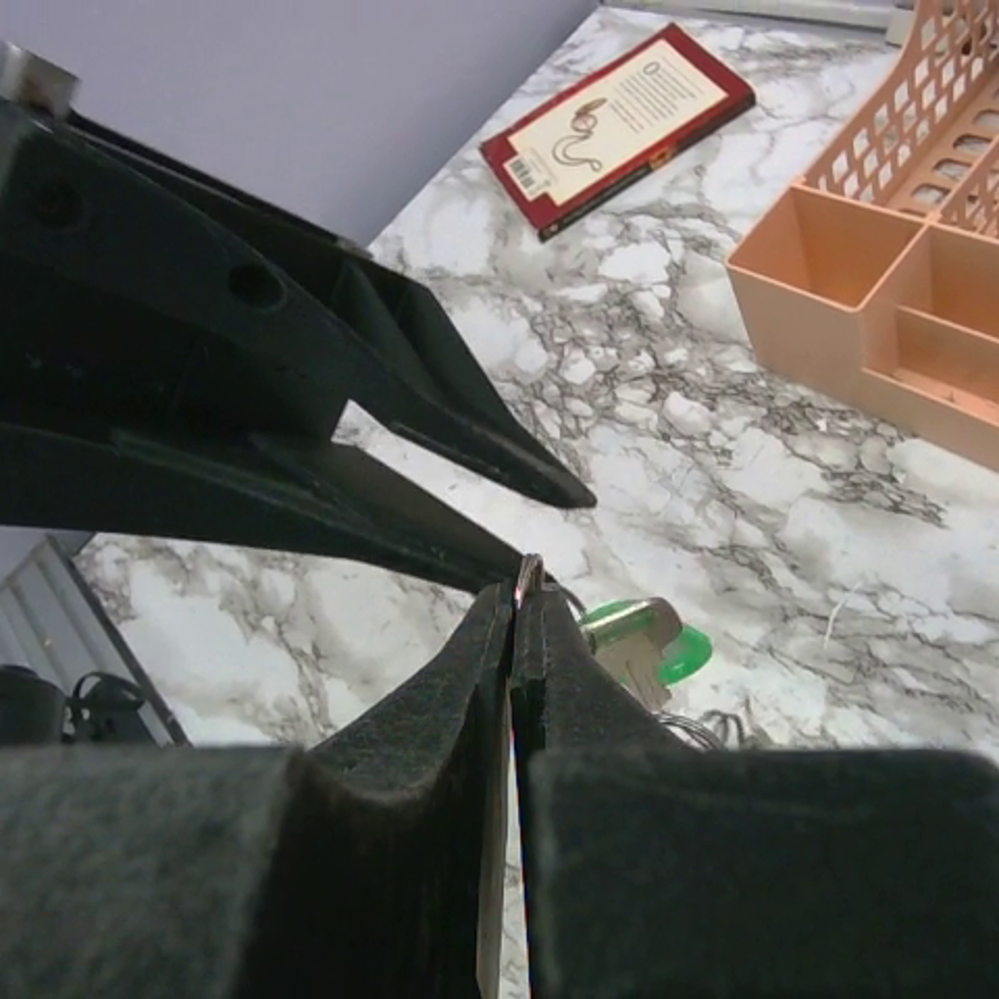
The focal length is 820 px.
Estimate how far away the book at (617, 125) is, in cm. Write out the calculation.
Physical size ≈ 19.6 cm
Edge pixels: (509, 194), (718, 61)
Size in pixels = √((718 − 509)² + (194 − 61)²) = 248 px
Distance from the camera = focal length × physical size ÷ size in pixels = 820 × 19.6 ÷ 248 = 64.8 cm
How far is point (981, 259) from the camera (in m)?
0.395
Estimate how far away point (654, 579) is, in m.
0.466
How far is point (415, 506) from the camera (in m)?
0.190
